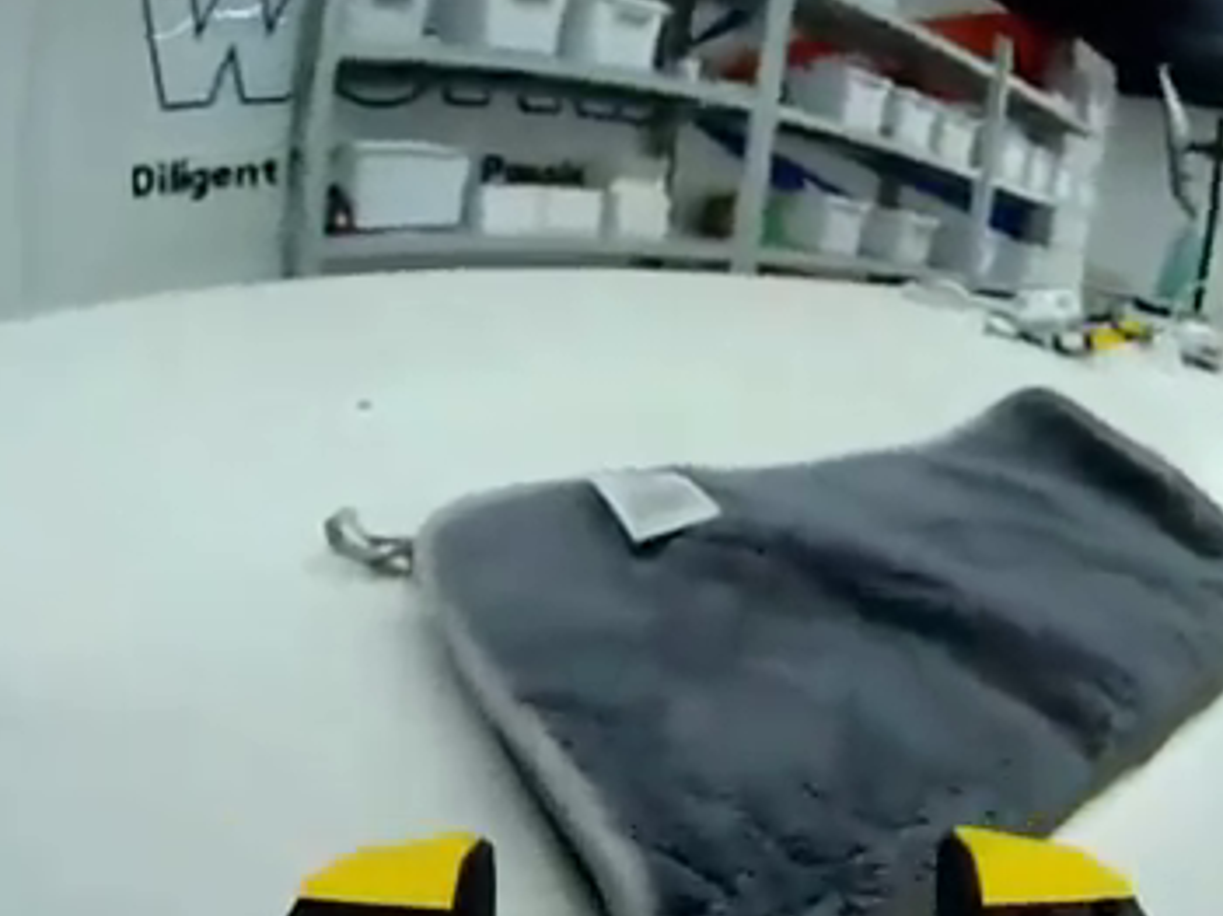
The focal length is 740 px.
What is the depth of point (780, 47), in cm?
232.1
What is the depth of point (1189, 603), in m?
0.24
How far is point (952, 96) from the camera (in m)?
3.66
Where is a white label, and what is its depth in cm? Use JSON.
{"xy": [658, 501], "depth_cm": 24.7}
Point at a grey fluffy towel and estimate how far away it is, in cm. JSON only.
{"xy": [756, 707], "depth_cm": 16.7}
